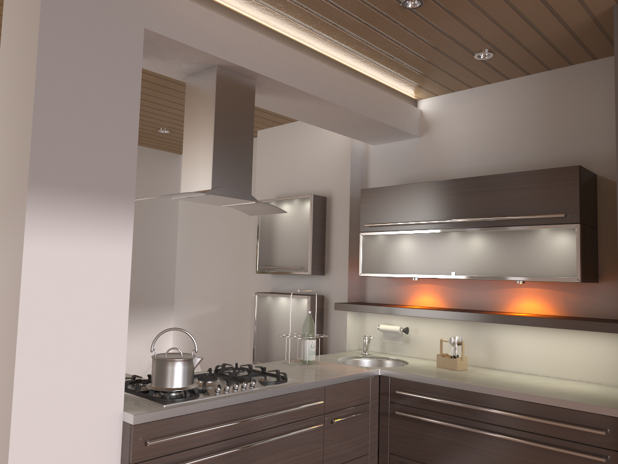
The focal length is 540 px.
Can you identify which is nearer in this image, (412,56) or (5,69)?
(5,69)

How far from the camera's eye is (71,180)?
1.94 meters

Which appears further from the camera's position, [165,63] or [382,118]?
[382,118]

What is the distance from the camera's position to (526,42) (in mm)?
2823

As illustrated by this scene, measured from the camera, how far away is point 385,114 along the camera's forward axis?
344 centimetres

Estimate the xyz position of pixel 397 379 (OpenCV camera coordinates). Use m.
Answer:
(0.51, 0.85, 3.08)

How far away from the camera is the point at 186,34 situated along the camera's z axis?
2.33 meters

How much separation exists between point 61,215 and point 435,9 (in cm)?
187

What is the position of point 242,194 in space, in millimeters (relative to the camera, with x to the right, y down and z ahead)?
(-324, -185, 2622)

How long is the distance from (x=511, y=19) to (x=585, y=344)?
1.77 m

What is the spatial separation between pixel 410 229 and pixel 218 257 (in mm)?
2362

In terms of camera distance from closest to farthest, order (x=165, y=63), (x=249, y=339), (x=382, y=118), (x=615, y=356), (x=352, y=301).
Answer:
1. (x=165, y=63)
2. (x=615, y=356)
3. (x=382, y=118)
4. (x=352, y=301)
5. (x=249, y=339)

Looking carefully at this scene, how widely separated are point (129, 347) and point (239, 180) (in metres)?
3.29

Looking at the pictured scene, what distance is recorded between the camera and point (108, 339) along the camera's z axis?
202cm

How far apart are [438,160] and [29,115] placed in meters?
2.57

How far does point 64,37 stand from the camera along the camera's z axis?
1938mm

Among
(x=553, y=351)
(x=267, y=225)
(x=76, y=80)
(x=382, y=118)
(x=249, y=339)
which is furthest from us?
(x=249, y=339)

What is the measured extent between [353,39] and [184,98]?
1.54 metres

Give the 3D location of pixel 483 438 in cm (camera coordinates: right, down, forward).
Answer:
(88, 105, 272)

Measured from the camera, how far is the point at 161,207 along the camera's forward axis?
5560 mm

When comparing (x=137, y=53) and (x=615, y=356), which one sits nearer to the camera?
(x=137, y=53)

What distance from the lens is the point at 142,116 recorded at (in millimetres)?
4368

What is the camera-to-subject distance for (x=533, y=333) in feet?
10.3
